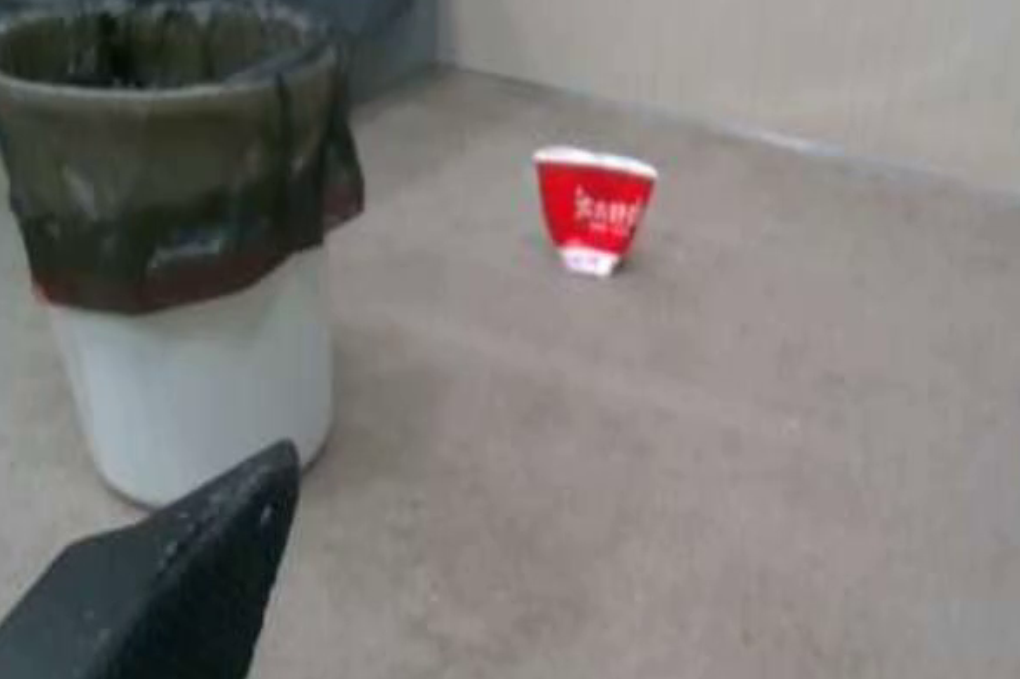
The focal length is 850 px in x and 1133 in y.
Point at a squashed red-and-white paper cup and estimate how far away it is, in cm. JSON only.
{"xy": [596, 193], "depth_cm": 105.2}
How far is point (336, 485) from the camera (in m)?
0.649
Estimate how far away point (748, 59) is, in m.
1.575
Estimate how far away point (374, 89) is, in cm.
147.9
